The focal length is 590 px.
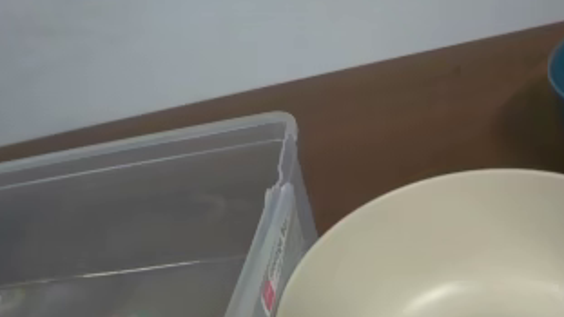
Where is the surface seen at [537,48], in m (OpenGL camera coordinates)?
(0.243, 0.105, -0.542)

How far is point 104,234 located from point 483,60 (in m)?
0.36

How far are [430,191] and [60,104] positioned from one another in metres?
0.55

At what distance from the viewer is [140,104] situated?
0.71 metres

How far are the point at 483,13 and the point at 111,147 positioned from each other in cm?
41.1

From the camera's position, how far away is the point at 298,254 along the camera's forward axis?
0.31m

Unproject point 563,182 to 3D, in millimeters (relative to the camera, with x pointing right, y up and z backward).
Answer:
(134, -11, -274)

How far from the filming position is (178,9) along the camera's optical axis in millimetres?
641

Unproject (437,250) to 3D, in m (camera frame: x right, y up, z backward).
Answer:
(0.084, -0.049, -0.312)

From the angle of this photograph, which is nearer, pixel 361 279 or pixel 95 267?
pixel 361 279

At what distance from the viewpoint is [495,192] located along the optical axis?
0.976 ft

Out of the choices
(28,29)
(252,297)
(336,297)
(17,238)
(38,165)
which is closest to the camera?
(252,297)

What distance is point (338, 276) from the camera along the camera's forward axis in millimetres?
292

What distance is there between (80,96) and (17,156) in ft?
0.33

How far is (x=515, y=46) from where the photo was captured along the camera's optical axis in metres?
0.57

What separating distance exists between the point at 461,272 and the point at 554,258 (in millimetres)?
48

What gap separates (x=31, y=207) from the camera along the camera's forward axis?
41.8 centimetres

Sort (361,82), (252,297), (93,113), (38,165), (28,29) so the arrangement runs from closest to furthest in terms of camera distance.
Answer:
(252,297) → (38,165) → (361,82) → (28,29) → (93,113)

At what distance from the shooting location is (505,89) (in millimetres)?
476

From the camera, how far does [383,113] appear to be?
50.5cm

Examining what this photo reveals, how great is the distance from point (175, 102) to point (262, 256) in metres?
0.49

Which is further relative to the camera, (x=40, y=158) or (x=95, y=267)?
(x=95, y=267)

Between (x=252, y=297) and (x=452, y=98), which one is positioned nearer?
(x=252, y=297)
